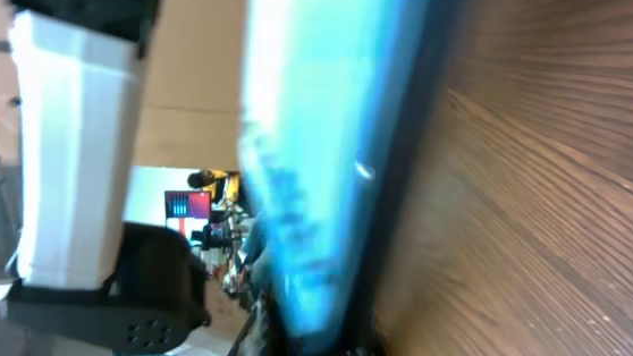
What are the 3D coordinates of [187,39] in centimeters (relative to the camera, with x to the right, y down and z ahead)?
(-26.3, -28.3, 74.1)

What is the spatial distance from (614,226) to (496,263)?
104mm

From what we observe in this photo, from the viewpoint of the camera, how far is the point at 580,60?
26.8 centimetres

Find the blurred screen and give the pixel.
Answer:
(326, 132)

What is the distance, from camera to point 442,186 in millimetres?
403

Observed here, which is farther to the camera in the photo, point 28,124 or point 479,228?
point 479,228

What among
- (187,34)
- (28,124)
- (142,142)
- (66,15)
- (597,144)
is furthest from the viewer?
(142,142)

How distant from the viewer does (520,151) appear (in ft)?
1.024

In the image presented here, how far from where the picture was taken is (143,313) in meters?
0.326

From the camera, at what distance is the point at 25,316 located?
0.295 m

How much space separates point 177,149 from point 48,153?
24.66 inches

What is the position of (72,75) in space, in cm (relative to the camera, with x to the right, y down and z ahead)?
(-15.2, -6.4, 22.1)

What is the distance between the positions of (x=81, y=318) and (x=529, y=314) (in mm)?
378

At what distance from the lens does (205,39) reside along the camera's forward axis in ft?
2.450

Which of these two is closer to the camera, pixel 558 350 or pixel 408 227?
pixel 558 350

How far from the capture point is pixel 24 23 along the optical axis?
0.202m

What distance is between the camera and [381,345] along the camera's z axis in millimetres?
514

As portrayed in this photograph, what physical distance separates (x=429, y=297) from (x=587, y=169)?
0.219m
